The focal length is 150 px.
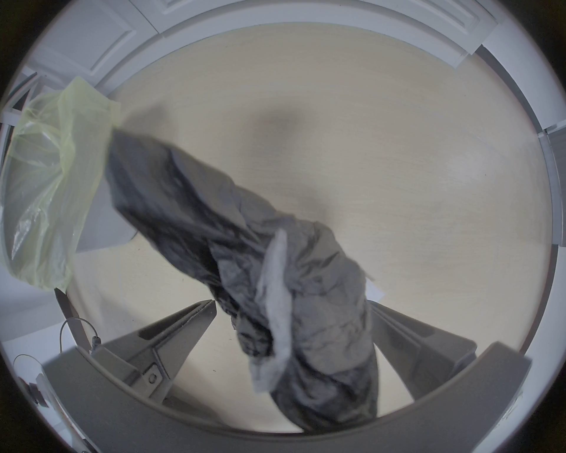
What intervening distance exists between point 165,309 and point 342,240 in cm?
31.2

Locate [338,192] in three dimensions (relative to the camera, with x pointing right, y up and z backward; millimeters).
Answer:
(68, 43, -180)

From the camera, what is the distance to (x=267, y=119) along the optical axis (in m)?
0.188

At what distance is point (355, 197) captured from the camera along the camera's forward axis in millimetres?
177

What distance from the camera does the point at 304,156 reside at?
7.22 inches

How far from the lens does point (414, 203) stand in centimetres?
16.8

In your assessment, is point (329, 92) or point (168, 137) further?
point (168, 137)

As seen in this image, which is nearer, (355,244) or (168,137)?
(355,244)

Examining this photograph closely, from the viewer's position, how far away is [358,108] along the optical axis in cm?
17.4

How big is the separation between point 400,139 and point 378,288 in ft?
0.700

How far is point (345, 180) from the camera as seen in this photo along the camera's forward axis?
17.8cm

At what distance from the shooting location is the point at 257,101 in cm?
19.0

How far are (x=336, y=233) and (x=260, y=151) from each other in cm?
14.4

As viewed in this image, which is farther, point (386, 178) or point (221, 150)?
point (221, 150)

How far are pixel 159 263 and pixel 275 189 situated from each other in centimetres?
22.5

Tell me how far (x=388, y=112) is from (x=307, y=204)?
0.197 metres

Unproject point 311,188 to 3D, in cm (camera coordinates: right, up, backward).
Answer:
(3.5, 4.7, -18.3)

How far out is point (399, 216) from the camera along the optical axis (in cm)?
17.1

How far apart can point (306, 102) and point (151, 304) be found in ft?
1.416

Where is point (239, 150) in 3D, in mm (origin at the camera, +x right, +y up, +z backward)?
(-60, 105, -192)

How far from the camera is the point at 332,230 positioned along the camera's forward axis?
0.181 m
